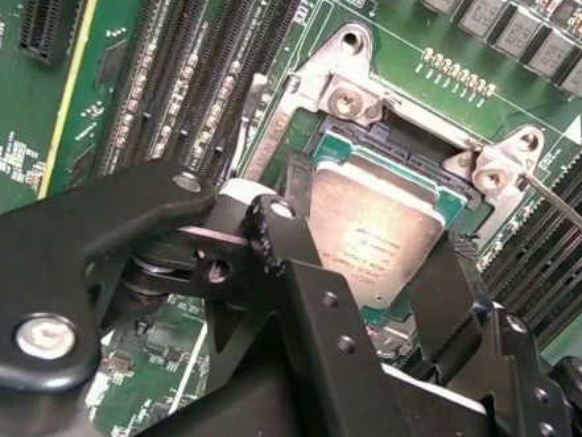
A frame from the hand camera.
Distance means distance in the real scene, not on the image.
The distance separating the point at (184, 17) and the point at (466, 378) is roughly 106 millimeters.
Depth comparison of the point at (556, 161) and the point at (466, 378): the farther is the point at (556, 161).
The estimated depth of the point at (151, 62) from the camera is 137 millimeters.
